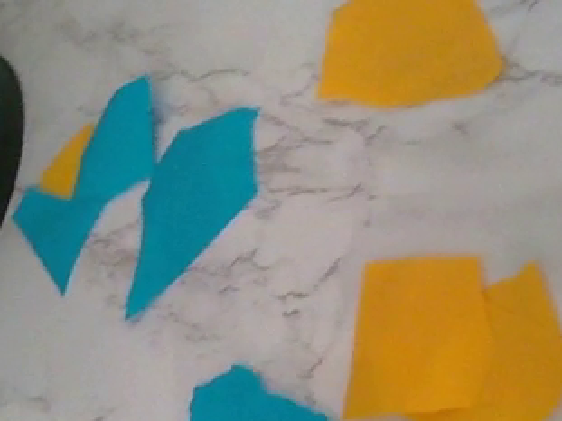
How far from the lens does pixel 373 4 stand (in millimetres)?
293

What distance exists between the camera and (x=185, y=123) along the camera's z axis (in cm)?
33.5

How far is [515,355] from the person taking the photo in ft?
0.666

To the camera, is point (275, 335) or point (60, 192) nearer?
point (275, 335)

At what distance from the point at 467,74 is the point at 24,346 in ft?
0.785

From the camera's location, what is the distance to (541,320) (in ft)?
0.666

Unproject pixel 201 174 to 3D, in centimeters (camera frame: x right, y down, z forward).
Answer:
(-3.5, -1.5, 31.4)

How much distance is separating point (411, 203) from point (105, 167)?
174 mm

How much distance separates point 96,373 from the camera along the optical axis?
0.996 ft

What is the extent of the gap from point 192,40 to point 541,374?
23.5 cm

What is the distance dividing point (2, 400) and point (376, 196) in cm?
21.3

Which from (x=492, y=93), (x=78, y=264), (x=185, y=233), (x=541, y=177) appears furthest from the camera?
(x=78, y=264)

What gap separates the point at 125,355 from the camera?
0.297m

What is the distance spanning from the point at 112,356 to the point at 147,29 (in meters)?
0.179

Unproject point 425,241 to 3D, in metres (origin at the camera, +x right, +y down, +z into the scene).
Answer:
(0.047, 0.010, 0.236)

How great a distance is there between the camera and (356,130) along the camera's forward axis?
0.272 meters

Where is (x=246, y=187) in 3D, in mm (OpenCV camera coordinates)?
(-14, -9, 294)

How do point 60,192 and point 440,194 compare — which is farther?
point 60,192

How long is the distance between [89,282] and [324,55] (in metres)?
0.149

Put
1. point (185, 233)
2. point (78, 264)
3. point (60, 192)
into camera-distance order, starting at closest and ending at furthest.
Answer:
point (185, 233), point (78, 264), point (60, 192)

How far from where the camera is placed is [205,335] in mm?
276

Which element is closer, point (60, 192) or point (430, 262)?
point (430, 262)

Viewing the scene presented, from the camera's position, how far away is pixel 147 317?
0.981 ft
